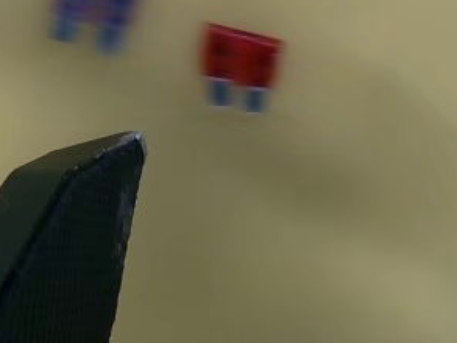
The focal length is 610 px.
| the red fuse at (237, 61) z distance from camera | 14.6 cm |
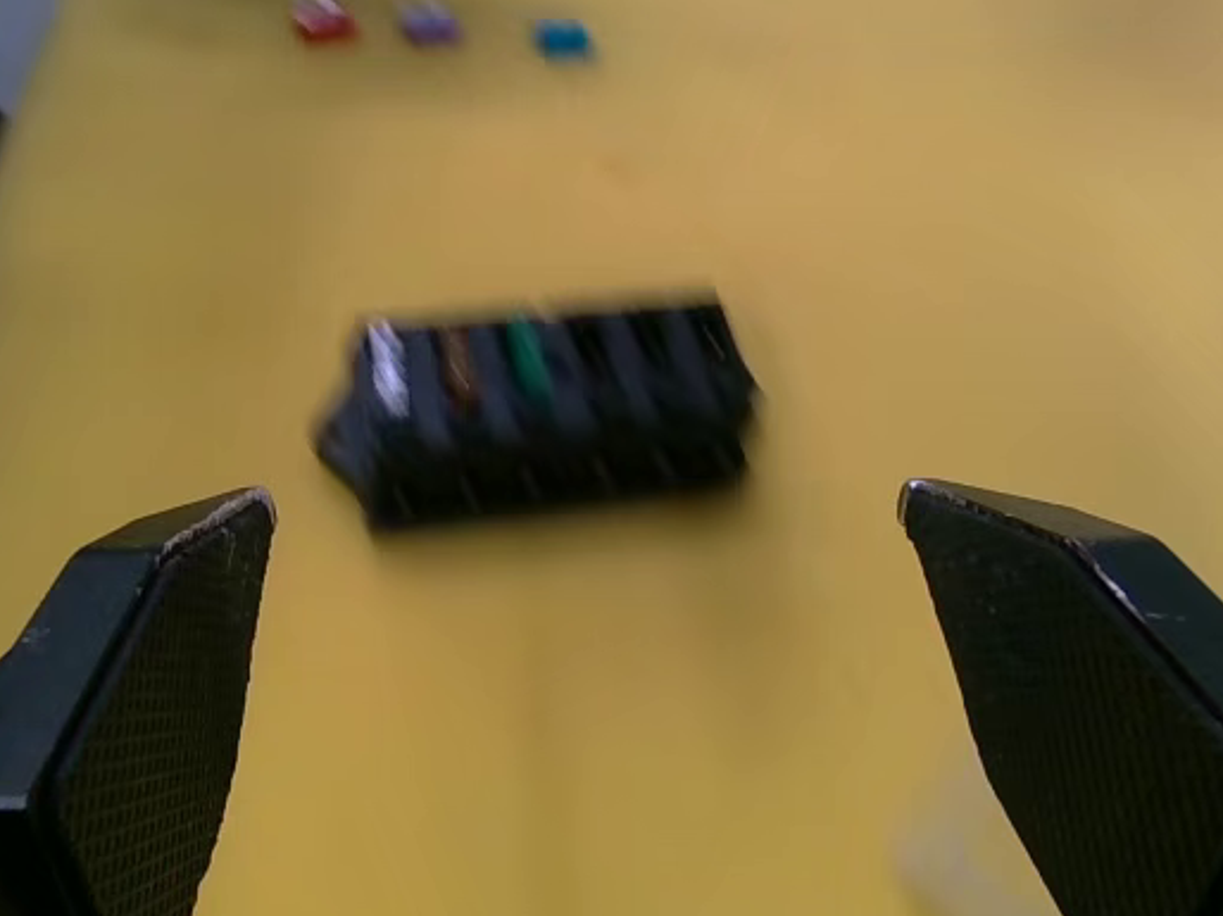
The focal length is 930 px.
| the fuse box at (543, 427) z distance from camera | 20.2 cm |
